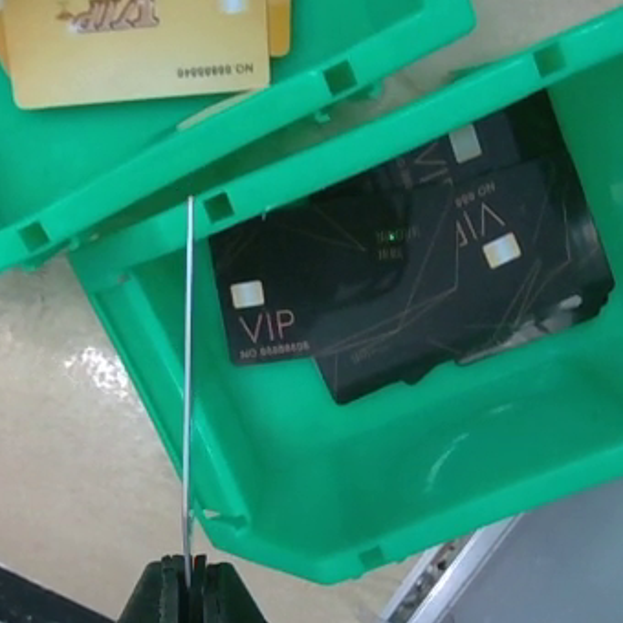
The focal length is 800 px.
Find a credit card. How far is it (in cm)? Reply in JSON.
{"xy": [134, 11], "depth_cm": 25.8}
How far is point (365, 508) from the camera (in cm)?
25.9
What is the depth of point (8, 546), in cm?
34.1
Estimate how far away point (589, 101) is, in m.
0.24
